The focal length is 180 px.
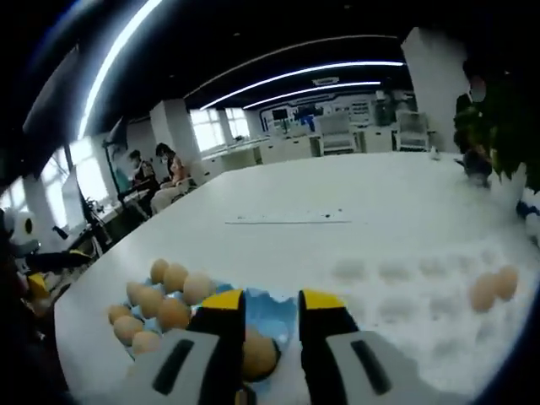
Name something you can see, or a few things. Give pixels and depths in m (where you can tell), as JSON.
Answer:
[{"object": "white moulded tray", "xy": [422, 312]}, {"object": "brown egg", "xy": [258, 354], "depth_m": 0.096}, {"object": "blue plastic egg tray", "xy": [268, 310], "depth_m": 0.162}]

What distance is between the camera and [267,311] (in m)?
0.161

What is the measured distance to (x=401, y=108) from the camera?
14.940ft

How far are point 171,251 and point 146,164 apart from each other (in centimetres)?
246.2

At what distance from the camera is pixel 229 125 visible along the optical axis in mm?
5803

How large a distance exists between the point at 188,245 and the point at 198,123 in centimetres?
578.3

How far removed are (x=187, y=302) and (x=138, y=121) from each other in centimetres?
539.3

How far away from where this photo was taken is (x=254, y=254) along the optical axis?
28.8 cm

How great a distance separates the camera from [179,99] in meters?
3.389

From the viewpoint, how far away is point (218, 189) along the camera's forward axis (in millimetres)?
726

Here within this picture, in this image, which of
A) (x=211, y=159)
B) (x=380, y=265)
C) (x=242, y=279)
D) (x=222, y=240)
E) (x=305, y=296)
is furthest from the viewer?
(x=211, y=159)

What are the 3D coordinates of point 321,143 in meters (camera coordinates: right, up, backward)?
(0.666, 0.886, -2.201)

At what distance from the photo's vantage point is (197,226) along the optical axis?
17.45 inches

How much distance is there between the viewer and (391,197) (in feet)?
1.094

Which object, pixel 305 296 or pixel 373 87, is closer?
pixel 305 296

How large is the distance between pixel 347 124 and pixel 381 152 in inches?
23.32

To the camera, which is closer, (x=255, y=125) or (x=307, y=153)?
(x=307, y=153)

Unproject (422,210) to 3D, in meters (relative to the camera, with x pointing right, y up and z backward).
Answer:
(0.298, -0.003, -0.260)
